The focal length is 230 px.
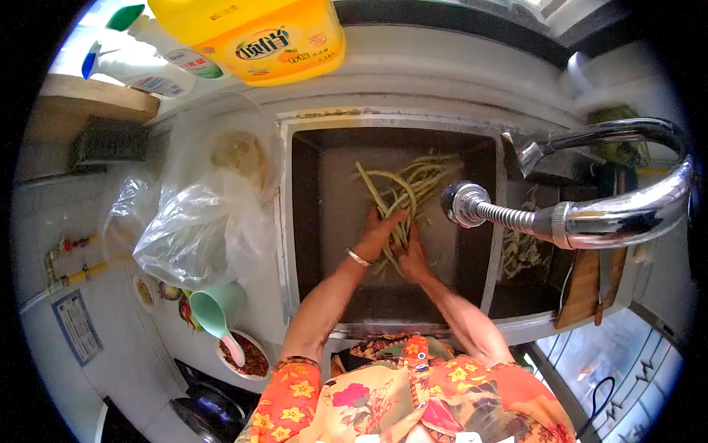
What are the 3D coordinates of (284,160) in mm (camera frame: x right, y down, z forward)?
(-128, -126, 369)

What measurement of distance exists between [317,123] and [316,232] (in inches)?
10.24

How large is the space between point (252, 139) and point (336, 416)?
426 millimetres

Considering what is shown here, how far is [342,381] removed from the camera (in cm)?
23.1

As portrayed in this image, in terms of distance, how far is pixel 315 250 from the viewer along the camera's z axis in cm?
54.0

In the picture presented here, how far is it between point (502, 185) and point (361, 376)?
14.75 inches

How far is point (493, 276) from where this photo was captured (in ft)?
1.237

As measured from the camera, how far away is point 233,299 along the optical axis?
1.447 ft

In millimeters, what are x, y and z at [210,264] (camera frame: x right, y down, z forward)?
(-230, 49, 299)

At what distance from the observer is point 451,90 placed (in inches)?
11.73

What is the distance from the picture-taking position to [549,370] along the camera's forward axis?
0.869 metres

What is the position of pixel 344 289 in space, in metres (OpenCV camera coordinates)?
(-0.024, 0.096, 0.376)

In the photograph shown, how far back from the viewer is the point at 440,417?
16.0 cm

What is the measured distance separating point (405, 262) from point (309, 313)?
0.221 m

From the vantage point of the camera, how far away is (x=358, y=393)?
203 millimetres

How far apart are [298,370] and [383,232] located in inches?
11.18

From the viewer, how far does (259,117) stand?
0.349 meters
